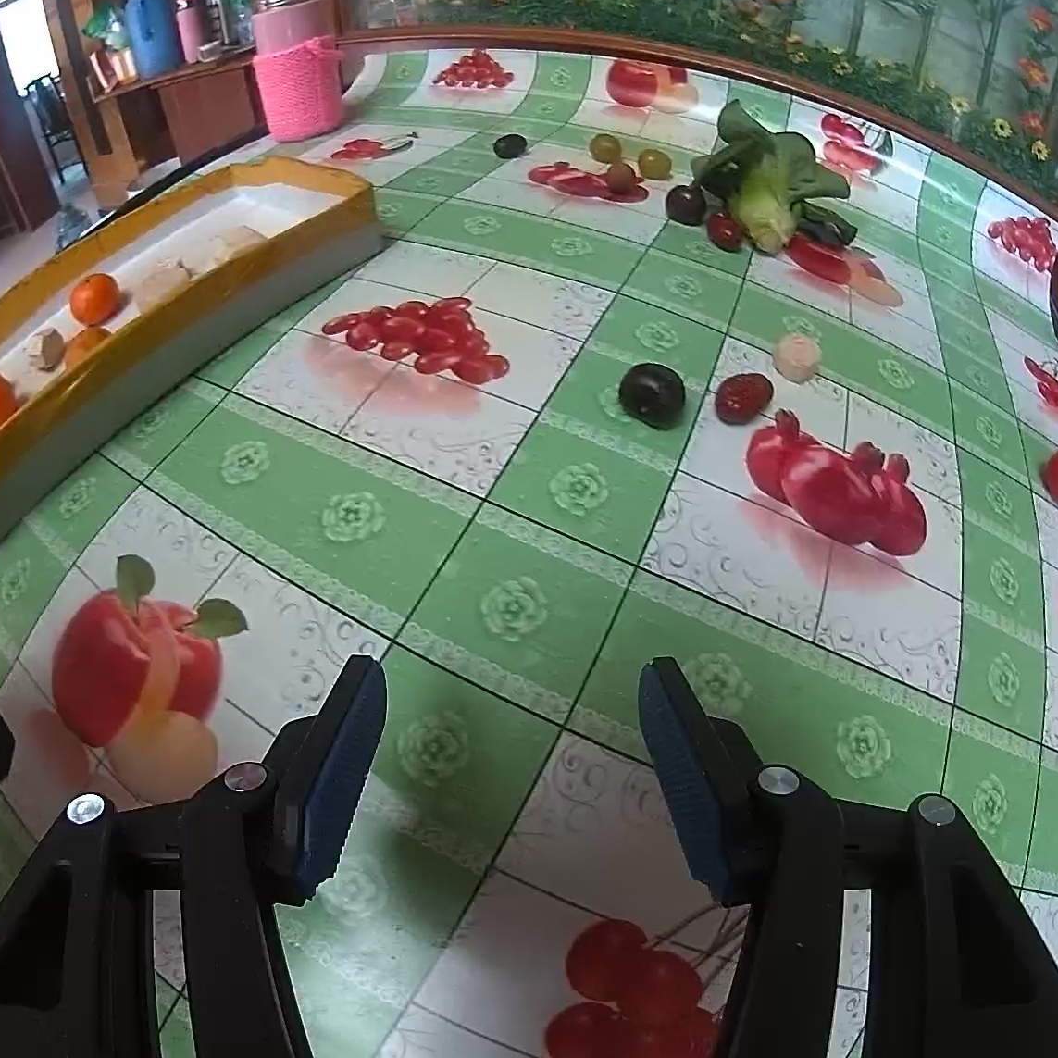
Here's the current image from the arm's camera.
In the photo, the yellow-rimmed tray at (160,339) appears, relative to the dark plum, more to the left.
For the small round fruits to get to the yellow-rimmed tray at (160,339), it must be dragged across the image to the left.
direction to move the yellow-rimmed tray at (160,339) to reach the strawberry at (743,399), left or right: right
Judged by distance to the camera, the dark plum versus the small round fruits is closer.
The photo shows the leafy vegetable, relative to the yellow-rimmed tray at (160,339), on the right.
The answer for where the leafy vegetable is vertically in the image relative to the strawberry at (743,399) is up.
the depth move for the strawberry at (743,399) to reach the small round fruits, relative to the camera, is farther
